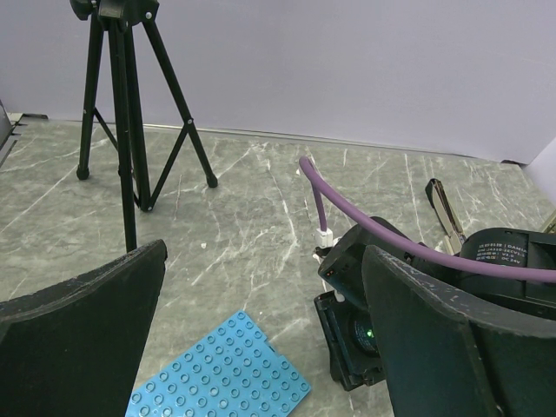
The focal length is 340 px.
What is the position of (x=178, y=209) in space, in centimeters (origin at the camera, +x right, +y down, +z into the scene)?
(-15.9, -0.2, 55.2)

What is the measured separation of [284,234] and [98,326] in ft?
1.54

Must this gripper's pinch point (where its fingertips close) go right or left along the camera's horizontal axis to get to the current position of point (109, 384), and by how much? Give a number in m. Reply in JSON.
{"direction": "left", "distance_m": 0.044}

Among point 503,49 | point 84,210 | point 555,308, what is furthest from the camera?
point 503,49

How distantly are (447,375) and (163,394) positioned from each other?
0.36 m

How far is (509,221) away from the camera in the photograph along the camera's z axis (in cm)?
69.7

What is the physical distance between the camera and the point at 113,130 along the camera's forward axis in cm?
63.1

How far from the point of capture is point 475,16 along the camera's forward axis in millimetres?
602

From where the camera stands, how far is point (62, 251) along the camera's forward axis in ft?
1.53

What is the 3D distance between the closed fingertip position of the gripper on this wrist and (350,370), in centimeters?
25.0

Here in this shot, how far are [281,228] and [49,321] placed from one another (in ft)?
1.63

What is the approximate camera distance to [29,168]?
549mm

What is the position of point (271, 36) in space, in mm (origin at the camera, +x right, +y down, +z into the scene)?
(-9, -309, 597)

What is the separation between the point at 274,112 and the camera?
2.339 feet

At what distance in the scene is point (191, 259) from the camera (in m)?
0.50

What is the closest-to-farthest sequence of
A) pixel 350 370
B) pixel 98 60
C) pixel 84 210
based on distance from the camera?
pixel 350 370 → pixel 98 60 → pixel 84 210

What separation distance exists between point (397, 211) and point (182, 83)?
1.574ft

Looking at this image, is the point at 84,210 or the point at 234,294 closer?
the point at 234,294

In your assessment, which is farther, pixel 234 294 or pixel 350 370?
pixel 234 294

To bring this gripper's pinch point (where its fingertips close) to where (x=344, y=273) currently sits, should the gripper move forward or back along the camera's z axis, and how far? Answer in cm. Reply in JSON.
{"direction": "forward", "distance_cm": 11.9}

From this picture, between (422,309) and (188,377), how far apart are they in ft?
1.16

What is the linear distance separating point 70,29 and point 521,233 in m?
0.67

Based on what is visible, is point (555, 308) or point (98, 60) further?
point (98, 60)

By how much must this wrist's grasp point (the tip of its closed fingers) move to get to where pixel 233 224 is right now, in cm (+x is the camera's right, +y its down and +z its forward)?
(-6.5, 0.5, 40.5)

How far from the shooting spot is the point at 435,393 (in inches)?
3.15

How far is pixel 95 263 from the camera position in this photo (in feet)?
1.52

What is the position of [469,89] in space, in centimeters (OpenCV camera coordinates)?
(40.7, -25.5, 71.0)
